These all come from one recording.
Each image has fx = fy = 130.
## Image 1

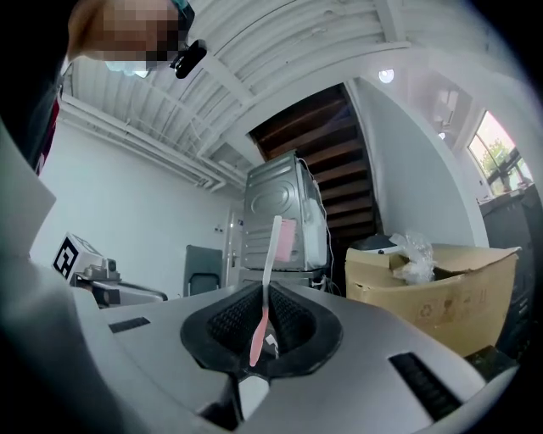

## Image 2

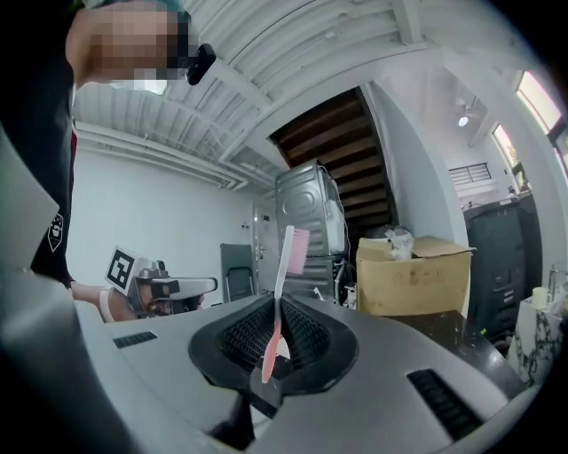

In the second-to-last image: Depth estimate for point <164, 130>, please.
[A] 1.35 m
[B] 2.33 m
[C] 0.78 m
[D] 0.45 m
[A] 1.35 m
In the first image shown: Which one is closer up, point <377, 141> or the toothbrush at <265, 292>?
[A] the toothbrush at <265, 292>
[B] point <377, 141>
[A] the toothbrush at <265, 292>
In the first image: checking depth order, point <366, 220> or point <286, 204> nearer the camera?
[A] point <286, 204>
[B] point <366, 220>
[A] point <286, 204>
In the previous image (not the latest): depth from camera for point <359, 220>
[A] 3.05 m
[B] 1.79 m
[B] 1.79 m
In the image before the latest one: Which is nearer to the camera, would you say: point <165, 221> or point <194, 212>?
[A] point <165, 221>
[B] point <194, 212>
[A] point <165, 221>
